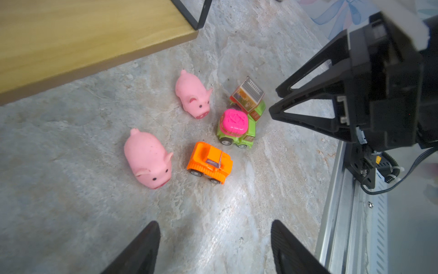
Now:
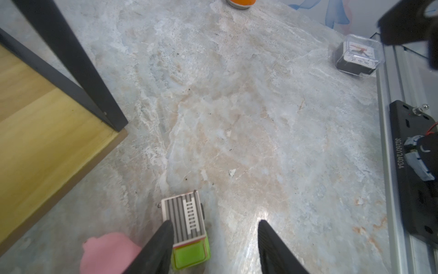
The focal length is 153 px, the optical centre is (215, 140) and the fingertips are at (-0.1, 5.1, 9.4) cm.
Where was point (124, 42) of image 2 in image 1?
out of view
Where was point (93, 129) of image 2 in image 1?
[180, 21]
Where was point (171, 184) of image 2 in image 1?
[219, 77]
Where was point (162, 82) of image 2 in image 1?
[219, 19]
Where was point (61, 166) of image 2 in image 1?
[161, 31]
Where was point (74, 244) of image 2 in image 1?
[162, 79]
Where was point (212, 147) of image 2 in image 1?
[245, 71]
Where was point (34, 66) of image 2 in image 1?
out of view
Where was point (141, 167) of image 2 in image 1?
[203, 60]
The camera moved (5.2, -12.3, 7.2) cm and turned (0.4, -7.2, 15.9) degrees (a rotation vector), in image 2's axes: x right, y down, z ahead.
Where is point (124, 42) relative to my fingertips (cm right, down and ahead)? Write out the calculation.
Match in image 1: out of view, so can't triangulate
Depth by eye ≈ 20.3 cm
Right of the camera ≈ -12.1 cm
Down from the camera ≈ -12.1 cm
Offset = (right, down, depth) − fingertips = (-12.1, -12.1, 20.3) − (-0.1, 5.1, 9.4) = (-12.0, -17.2, 10.9) cm
Between the fingers? no
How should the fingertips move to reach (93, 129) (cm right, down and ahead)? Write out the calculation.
Match in image 1: (180, 21)
Lens distortion: small, but non-square pixels can throw off triangulation
Depth by eye ≈ 14.0 cm
Right of the camera = (x − centre x) × depth ÷ focal length = (93 − 215) × 14.0 ÷ 153 = -11.2 cm
Down from the camera = (y − centre y) × depth ÷ focal length = (129 − 140) × 14.0 ÷ 153 = -1.0 cm
Offset = (right, down, depth) − fingertips = (-11.2, -1.0, 14.0) − (-0.1, 5.1, 9.4) = (-11.1, -6.1, 4.6) cm
Between the fingers? no
